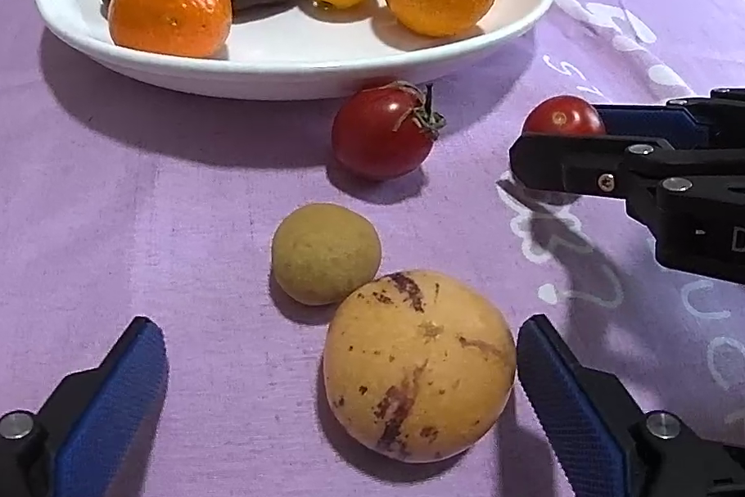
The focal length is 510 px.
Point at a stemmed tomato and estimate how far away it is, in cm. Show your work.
Position in the image: (383, 130)
Edges: (331, 144), (444, 119)
Apparent size = √((444 − 331)² + (144 − 119)²) = 116 px
True size ≈ 3.5 cm
Depth = focal length × true size / apparent size = 510 × 3.5 / 116 = 15.4 cm
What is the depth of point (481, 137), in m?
0.19
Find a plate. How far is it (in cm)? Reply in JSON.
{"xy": [291, 79], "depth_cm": 14.8}
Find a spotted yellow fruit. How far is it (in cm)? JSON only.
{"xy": [418, 366], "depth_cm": 9.3}
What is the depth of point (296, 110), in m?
0.19
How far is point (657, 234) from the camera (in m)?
0.09
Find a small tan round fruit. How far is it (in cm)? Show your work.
Position in the image: (326, 253)
Edges: (276, 286), (367, 220)
Apparent size = √((367 − 276)² + (286 − 220)²) = 112 px
True size ≈ 2.9 cm
Depth = focal length × true size / apparent size = 510 × 2.9 / 112 = 13.2 cm
